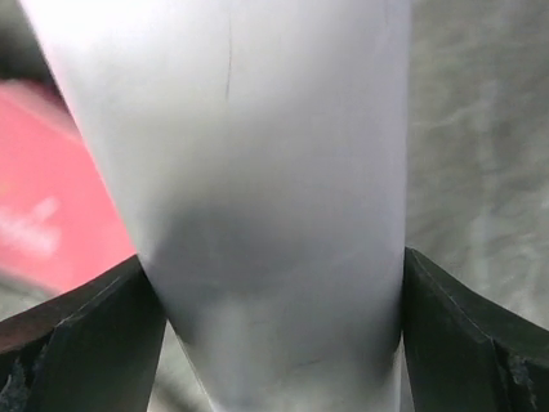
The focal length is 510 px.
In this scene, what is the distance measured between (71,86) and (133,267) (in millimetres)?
57

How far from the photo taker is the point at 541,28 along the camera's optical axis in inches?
9.90

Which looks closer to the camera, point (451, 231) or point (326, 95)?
point (326, 95)

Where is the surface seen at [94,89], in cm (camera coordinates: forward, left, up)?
(7.5, 2.6, 1.7)

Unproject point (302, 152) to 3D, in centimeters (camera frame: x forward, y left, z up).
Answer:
(7.8, -0.4, 0.8)

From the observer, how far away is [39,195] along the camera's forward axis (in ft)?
1.026

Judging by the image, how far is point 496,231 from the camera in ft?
0.895

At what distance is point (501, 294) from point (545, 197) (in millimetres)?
59

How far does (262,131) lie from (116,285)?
0.056m

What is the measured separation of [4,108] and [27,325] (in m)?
0.260

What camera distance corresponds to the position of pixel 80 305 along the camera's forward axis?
10.0cm

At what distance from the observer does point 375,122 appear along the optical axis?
3.20 inches

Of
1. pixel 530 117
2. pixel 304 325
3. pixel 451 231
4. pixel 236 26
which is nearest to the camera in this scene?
pixel 236 26

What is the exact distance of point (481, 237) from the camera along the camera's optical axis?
0.905 feet

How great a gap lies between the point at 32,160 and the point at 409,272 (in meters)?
0.259

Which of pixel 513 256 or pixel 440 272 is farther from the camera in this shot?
pixel 513 256

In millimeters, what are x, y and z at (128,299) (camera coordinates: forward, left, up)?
(113, 32, -20)

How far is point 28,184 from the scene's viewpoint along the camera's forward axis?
12.34 inches

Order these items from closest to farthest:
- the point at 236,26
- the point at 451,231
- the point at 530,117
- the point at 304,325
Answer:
the point at 236,26
the point at 304,325
the point at 530,117
the point at 451,231

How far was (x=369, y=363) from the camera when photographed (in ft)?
0.398

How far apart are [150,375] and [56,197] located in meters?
0.210

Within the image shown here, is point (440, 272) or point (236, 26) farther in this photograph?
point (440, 272)

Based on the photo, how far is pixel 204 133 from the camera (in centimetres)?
7.5
